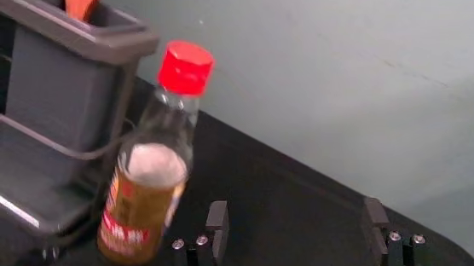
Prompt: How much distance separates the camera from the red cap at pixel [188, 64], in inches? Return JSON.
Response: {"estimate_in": 7.5}

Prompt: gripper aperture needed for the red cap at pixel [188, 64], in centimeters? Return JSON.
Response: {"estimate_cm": 2.8}

